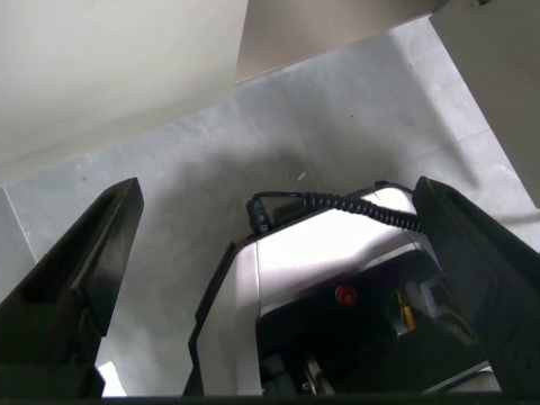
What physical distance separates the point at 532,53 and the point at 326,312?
0.480 m

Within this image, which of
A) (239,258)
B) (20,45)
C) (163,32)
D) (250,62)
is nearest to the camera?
(20,45)

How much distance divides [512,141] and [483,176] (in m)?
0.158

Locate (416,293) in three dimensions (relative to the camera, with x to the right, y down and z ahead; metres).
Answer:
(0.227, 0.141, 0.579)

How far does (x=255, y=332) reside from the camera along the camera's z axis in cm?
50.9

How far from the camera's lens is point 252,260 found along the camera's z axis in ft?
1.607

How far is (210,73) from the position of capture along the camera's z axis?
1.352 ft

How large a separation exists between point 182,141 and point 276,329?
15.20 inches

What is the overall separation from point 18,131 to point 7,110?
58 mm

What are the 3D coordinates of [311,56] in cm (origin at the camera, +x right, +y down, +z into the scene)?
(6.6, -24.0, 61.3)

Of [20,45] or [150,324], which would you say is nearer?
[20,45]

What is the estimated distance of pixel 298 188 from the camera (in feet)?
2.455

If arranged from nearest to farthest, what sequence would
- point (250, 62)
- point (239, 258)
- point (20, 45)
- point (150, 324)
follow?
1. point (20, 45)
2. point (239, 258)
3. point (250, 62)
4. point (150, 324)

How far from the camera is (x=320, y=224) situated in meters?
0.502

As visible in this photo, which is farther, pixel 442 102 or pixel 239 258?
pixel 442 102

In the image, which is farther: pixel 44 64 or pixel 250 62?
pixel 250 62

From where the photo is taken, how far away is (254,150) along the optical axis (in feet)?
2.376

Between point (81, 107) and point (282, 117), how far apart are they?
1.461 feet

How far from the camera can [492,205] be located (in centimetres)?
83.1

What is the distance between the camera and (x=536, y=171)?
0.663 metres

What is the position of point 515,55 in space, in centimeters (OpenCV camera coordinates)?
(37.2, -22.3, 57.5)

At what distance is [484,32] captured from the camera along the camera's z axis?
0.599 m

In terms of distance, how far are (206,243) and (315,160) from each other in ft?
0.901
